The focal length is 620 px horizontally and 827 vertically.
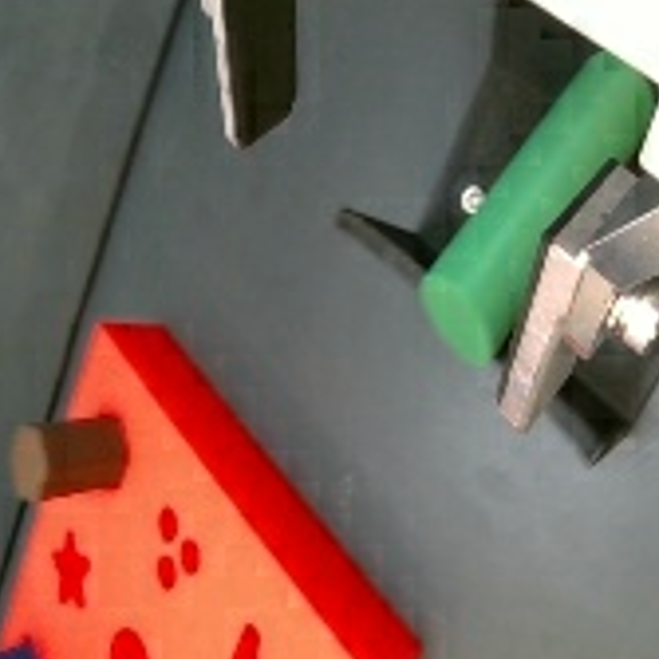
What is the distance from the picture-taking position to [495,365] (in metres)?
0.292

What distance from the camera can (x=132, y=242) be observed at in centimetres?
43.2

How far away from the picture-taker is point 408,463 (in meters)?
0.315

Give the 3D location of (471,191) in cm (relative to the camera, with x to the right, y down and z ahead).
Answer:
(6.5, -4.7, 28.5)

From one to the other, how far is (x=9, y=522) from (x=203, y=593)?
0.262 m

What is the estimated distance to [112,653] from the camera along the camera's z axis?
0.366 meters

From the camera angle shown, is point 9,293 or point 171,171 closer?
point 171,171

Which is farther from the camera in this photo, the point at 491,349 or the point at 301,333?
the point at 301,333

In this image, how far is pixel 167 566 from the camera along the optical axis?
348 millimetres

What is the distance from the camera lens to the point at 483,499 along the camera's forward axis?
29.3 centimetres

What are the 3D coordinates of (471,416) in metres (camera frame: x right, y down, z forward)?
(0.069, 0.032, 0.297)

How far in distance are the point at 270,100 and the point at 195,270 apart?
0.265 meters

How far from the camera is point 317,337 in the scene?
0.347m

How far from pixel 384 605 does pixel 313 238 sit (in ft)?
0.504

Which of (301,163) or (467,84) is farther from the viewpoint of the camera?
(301,163)

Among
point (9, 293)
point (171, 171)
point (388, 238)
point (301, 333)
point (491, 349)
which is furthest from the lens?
point (9, 293)

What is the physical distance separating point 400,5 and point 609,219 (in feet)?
0.803

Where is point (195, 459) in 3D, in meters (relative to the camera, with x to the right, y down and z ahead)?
(-0.071, 0.052, 0.328)

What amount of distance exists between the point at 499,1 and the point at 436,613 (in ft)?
0.712

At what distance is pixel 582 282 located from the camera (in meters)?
0.106

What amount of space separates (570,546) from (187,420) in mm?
205

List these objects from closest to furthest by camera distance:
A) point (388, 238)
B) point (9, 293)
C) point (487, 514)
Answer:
point (388, 238)
point (487, 514)
point (9, 293)

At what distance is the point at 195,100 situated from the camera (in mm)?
401
